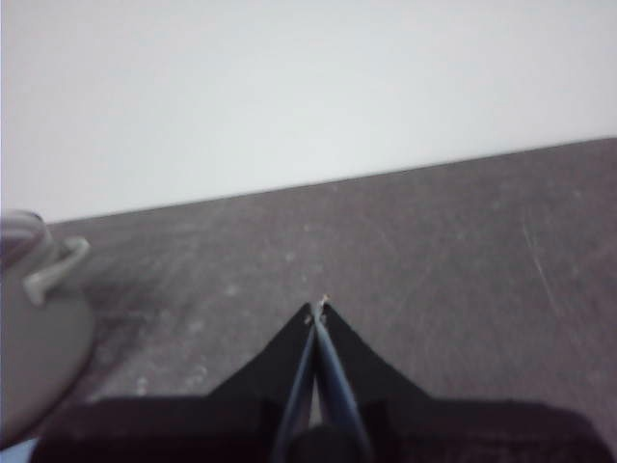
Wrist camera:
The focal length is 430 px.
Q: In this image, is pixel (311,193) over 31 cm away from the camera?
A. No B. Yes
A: B. Yes
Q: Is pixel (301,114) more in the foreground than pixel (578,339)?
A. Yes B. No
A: B. No
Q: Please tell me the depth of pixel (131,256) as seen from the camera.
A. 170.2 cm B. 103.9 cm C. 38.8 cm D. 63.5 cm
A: D. 63.5 cm
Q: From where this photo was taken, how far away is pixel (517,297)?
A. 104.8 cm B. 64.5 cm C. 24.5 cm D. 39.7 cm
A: D. 39.7 cm
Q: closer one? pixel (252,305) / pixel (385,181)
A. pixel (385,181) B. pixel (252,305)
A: B. pixel (252,305)
